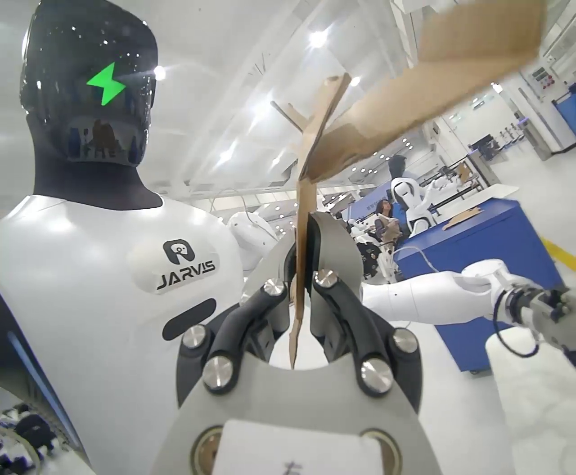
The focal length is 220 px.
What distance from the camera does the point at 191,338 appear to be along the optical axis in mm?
71

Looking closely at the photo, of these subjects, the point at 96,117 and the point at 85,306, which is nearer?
the point at 85,306

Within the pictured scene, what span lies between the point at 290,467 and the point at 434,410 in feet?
5.70

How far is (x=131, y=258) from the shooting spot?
20.5cm

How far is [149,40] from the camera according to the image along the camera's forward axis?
27.8 cm

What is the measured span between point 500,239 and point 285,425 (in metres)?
1.40

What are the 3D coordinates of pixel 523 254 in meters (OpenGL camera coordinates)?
(1.086, -0.120, -0.994)

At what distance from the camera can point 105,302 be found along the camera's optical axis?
178 mm

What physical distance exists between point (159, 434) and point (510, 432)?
0.52 m

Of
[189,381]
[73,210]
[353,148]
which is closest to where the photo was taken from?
[189,381]

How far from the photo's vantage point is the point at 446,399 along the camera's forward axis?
1.23 metres

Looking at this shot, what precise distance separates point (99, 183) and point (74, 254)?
126 millimetres

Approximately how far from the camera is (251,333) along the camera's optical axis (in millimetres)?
73

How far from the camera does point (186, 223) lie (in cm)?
28.0

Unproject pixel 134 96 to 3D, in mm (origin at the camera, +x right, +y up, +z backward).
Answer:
(-224, 184, -279)

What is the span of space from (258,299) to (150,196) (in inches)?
11.62

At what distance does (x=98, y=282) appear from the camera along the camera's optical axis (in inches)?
7.12

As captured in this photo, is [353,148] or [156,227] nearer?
[353,148]

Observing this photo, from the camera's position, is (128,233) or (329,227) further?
(128,233)

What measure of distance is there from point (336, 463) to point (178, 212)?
1.022ft

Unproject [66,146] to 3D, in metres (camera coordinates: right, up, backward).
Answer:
(-0.282, 0.102, -0.239)

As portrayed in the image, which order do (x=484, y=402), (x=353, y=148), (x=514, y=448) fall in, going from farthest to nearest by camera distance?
(x=484, y=402)
(x=514, y=448)
(x=353, y=148)

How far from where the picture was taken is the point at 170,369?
0.22m
